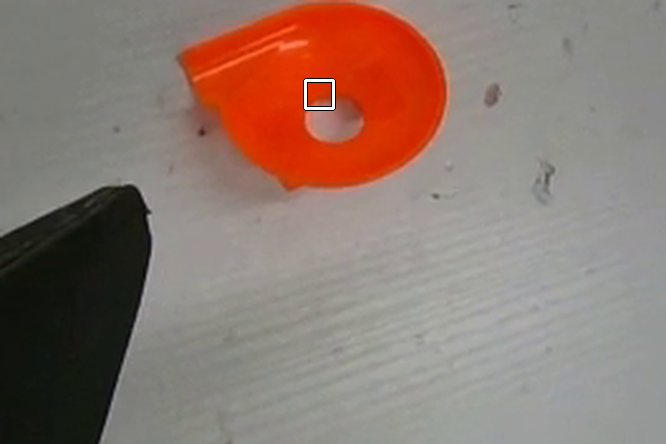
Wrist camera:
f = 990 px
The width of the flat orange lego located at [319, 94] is 4.7 centimetres.
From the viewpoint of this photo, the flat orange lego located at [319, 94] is 21.8 centimetres away.
